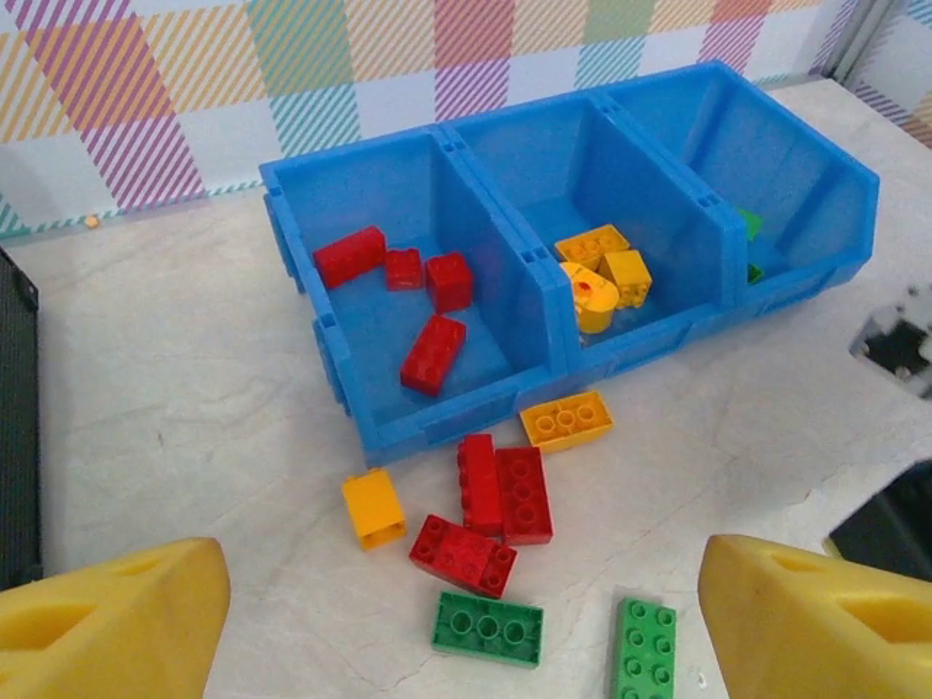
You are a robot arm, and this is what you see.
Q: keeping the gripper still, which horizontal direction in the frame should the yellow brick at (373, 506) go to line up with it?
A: right
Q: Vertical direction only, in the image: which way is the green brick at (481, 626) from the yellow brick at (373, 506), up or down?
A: down
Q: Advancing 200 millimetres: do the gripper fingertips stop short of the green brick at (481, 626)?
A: no
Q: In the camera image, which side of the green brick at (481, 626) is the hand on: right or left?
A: left
